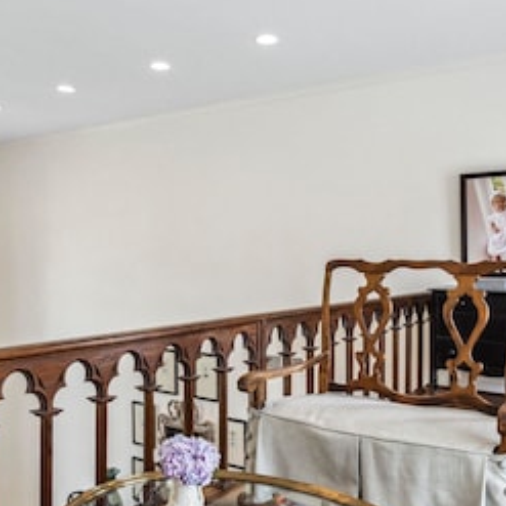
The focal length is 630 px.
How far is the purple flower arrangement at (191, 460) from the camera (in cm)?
155.8
